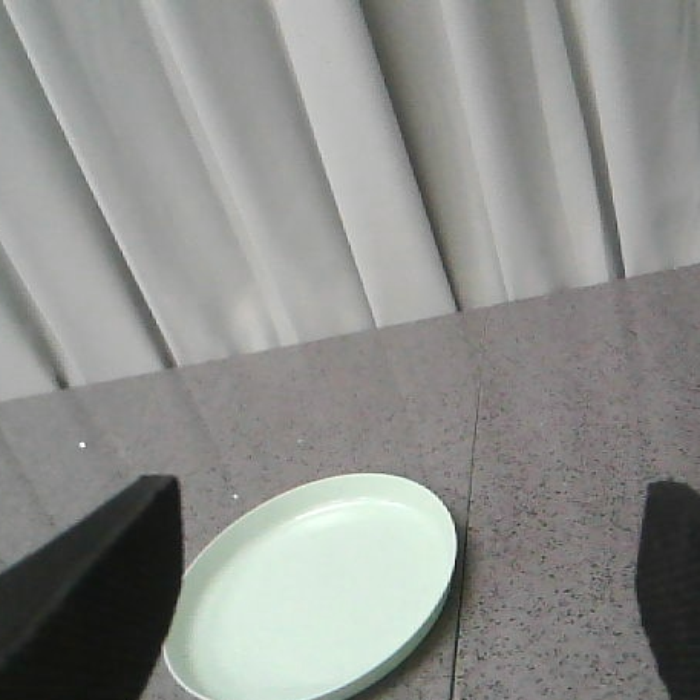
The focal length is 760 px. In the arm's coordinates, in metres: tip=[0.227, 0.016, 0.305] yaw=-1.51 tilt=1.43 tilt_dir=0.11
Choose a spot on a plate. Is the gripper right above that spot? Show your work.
Plate: at (310, 596)
Spot straight below the gripper: below the image
Error right in the image ≈ -0.140 m
Error up in the image ≈ 0.243 m
Image right, in the arm's axes = (cos(yaw), sin(yaw)) = (cos(-1.51), sin(-1.51)) = (0.061, -0.998)
Image up, in the arm's axes = (-sin(yaw), cos(yaw)) = (0.998, 0.061)
Move = error right * image right + error up * image up = -0.140 * (0.061, -0.998) + 0.243 * (0.998, 0.061) = (0.234, 0.155) m
Goal = tip + move = (0.227, 0.016) + (0.234, 0.155) = (0.461, 0.171) m
Distance to move = sqrt(0.234^2 + 0.155^2) = 0.281 m
Lined up (within 0.02 m)? 0.281 >= 0.02, so no
